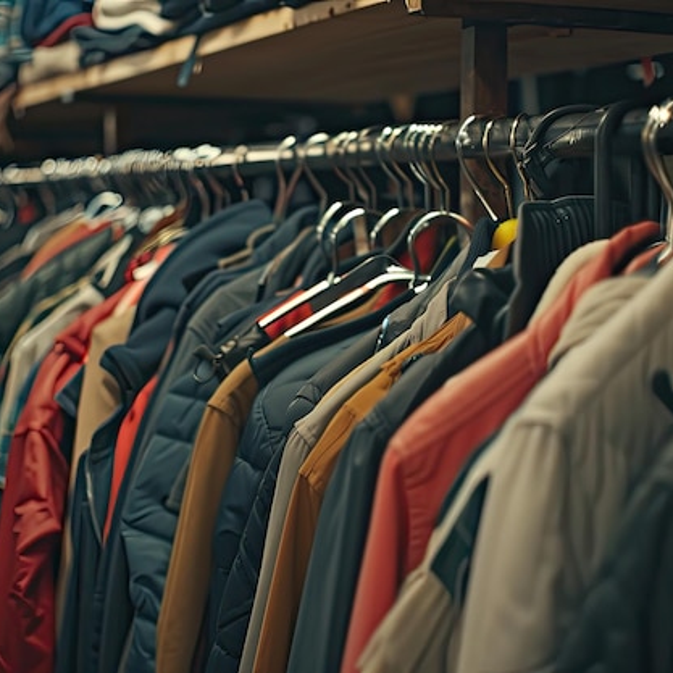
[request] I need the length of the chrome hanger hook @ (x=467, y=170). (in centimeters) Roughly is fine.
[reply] 11 centimeters
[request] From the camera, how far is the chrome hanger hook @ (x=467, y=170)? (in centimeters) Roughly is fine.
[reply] 209 centimeters
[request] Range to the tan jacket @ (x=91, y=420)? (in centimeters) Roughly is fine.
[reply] 238 centimeters
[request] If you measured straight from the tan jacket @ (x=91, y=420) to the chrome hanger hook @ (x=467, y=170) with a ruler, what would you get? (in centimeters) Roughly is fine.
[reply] 62 centimeters
